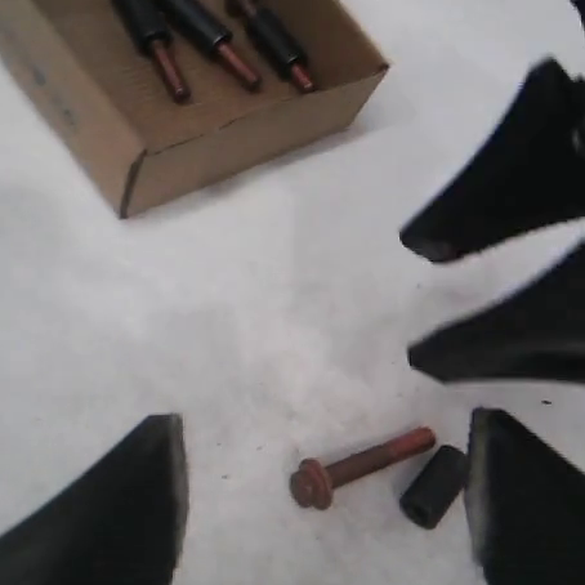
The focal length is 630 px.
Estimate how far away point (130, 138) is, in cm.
23.4
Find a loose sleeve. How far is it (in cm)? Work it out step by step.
Location: (432, 485)
Edge pixels: (418, 473), (453, 499)
Size in pixels = sqrt((453 - 418)^2 + (499 - 473)^2) = 44 px
Physical size ≈ 1.8 cm
Depth = focal length * physical size / size in pixels = 630 * 1.8 / 44 = 25.8 cm
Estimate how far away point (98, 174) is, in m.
0.27
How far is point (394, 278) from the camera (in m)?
0.33
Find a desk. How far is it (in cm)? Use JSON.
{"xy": [75, 334], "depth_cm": 24.8}
